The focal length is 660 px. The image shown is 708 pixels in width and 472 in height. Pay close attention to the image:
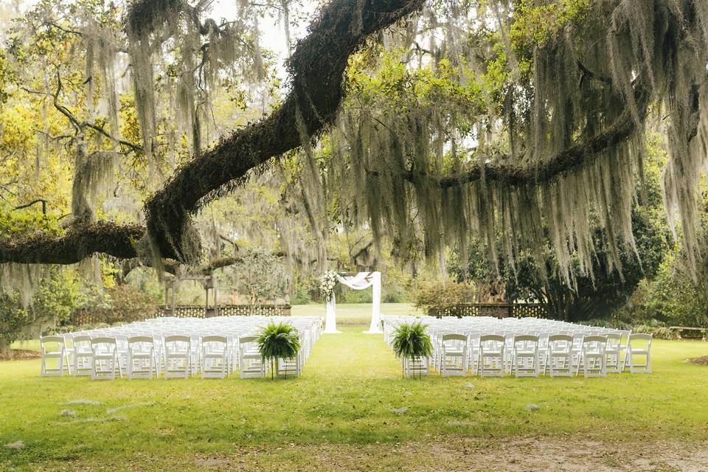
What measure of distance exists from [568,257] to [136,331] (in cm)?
759

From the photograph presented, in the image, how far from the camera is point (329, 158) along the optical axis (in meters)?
7.43

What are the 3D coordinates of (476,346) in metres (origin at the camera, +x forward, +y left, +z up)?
(11.09, -2.06, -1.88)

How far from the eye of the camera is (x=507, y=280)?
2162 cm

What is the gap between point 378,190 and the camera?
23.1 feet

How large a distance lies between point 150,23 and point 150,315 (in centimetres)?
1863

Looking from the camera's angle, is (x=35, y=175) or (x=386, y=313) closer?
(x=35, y=175)

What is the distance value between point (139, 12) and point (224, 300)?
34722 mm

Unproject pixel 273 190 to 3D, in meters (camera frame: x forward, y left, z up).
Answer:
(17.20, 2.12, 1.19)

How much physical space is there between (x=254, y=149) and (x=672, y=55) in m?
3.78

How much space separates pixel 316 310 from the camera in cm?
4197

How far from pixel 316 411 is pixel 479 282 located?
1669 centimetres

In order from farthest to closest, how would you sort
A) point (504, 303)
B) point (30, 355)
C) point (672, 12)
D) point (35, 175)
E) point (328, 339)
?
point (504, 303), point (328, 339), point (30, 355), point (35, 175), point (672, 12)

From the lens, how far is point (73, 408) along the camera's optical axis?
791 centimetres

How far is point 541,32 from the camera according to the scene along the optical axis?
7.84m

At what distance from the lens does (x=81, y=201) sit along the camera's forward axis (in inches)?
309

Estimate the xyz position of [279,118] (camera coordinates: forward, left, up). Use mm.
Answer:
(5398, 616, 969)

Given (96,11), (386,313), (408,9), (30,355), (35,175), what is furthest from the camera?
(386,313)

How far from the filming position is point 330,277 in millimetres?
22172

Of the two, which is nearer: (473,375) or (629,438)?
(629,438)

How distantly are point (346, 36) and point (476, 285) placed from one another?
21151 millimetres

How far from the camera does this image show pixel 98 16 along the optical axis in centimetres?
848

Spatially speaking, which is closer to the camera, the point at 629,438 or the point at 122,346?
the point at 629,438
